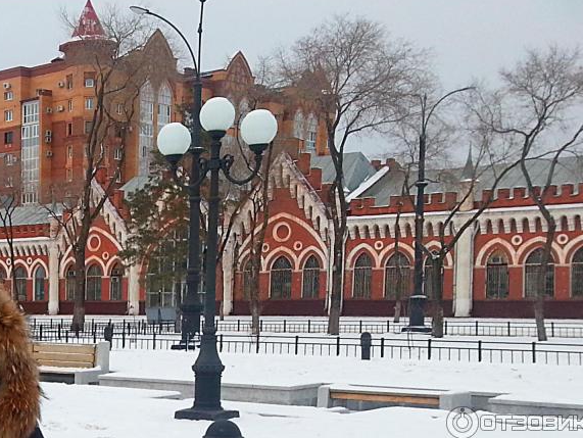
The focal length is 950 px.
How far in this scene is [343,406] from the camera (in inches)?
696

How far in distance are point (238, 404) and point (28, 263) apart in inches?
2035

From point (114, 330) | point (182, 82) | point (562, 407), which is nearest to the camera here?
point (562, 407)

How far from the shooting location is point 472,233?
1897 inches

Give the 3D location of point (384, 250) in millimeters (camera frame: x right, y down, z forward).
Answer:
(5005, 1705, 50929)

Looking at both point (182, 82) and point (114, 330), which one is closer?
point (114, 330)

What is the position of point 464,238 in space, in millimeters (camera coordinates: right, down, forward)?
(8799, 989, 48204)

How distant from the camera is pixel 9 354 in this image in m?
3.80

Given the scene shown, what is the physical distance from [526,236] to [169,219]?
17.4 m

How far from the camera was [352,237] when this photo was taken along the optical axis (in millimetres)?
52432

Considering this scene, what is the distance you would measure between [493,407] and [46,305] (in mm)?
52358

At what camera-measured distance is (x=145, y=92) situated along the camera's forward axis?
7071cm

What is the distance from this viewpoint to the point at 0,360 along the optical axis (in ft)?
12.4

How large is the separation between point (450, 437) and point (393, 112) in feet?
81.1

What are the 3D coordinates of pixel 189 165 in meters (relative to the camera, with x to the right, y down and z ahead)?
(-4.55, -2.37, 42.13)

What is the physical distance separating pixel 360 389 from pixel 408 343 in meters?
9.85

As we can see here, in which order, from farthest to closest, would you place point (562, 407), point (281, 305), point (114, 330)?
point (281, 305) → point (114, 330) → point (562, 407)

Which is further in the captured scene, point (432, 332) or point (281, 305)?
point (281, 305)

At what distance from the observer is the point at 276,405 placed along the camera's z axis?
16264mm

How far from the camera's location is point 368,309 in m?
50.7

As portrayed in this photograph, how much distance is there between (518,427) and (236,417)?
4.14 metres

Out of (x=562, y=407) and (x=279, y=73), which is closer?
(x=562, y=407)

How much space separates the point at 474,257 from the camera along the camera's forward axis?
158ft
